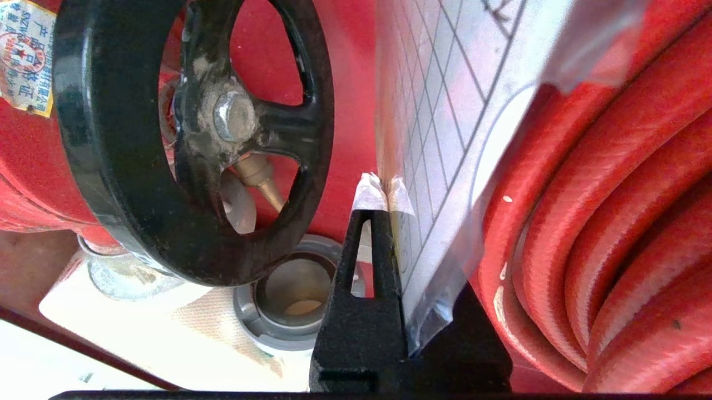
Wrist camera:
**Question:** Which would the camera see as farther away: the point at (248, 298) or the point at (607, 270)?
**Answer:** the point at (248, 298)

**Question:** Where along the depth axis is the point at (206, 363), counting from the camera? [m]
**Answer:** 0.301 m

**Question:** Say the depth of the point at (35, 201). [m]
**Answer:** 0.127 m

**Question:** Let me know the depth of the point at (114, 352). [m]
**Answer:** 0.318 m

